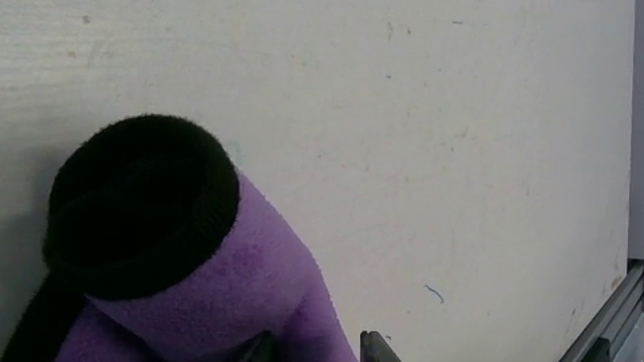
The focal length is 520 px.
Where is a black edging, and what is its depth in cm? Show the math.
Position in the image: (151, 184)
Edge pixels: (54, 273), (220, 143)
Size in pixels = √((220 - 54)² + (273 - 143)²) = 211 px
Actual size ≈ 4.3 cm
Distance = focal length × actual size / size in pixels = 520 × 4.3 / 211 = 10.6 cm
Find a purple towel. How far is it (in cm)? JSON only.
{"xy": [184, 260], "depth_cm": 10.8}
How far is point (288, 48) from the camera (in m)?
0.188
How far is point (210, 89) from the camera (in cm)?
16.5
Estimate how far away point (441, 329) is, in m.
0.293
